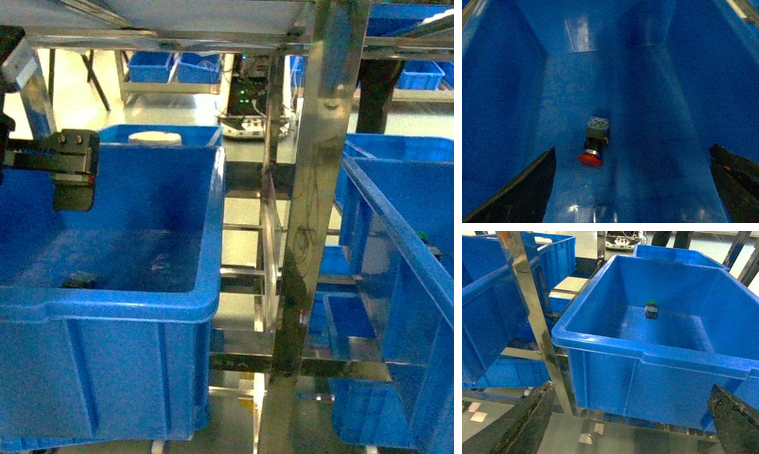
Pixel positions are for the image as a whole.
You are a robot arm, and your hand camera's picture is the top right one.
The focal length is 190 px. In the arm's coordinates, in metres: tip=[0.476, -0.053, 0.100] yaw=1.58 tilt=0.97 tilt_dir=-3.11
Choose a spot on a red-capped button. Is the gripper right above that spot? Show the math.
Red-capped button: at (593, 147)
Going straight down, the gripper lands at: (627, 186)
Offset right in the image ≈ -0.050 m
Offset up in the image ≈ 0.055 m
Image right, in the arm's axes = (cos(yaw), sin(yaw)) = (cos(1.58), sin(1.58)) = (-0.009, 1.000)
Image up, in the arm's axes = (-sin(yaw), cos(yaw)) = (-1.000, -0.009)
Move = offset right × image right + offset up × image up = -0.050 × (-0.009, 1.000) + 0.055 × (-1.000, -0.009) = (-0.055, -0.050) m
Goal = tip + move = (0.476, -0.053) + (-0.055, -0.050) = (0.421, -0.103) m
Length of the move = √((-0.055)² + (-0.050)²) = 0.074 m
Lined up (within 0.02 m)? 0.074 ≥ 0.02, so no
